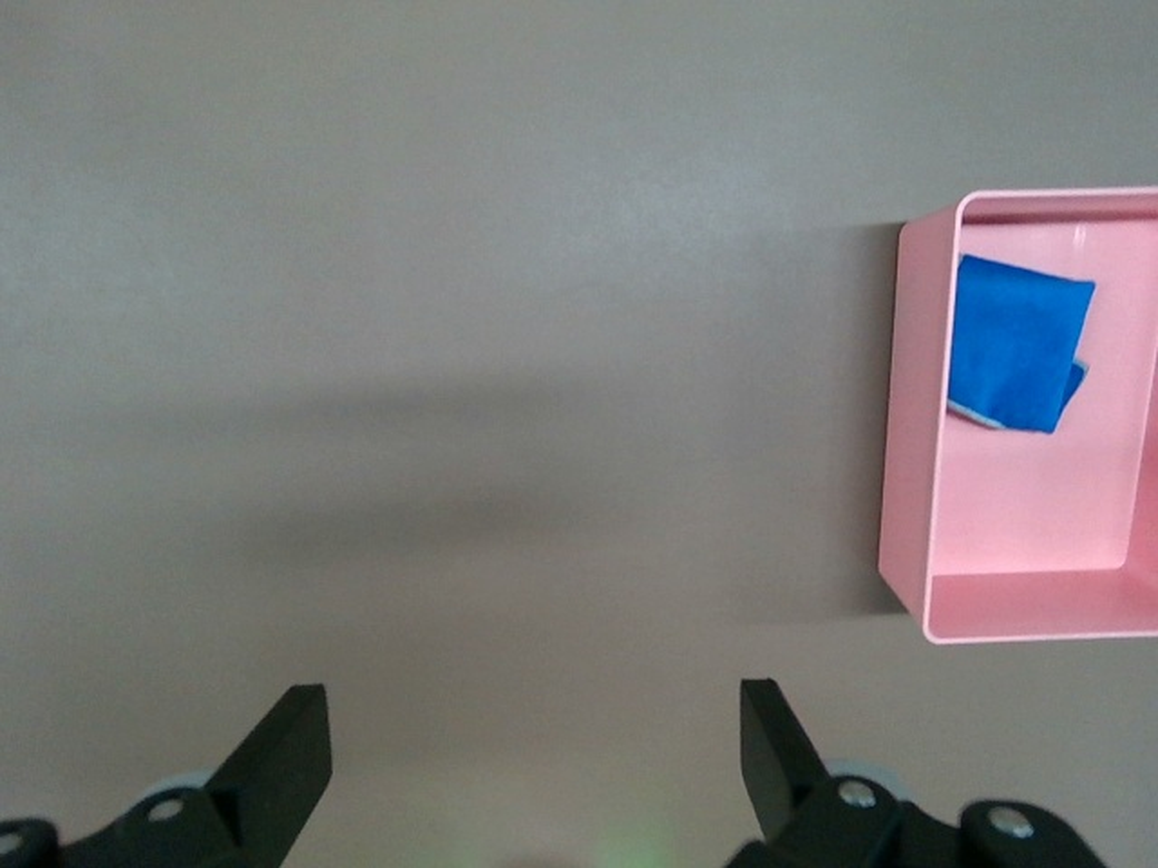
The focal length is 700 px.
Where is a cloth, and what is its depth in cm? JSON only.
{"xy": [1017, 342], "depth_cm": 54.7}
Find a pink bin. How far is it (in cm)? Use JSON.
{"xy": [914, 454], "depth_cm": 53.4}
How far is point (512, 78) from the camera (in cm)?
52.8
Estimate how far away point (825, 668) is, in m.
0.636
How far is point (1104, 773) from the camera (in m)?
0.664
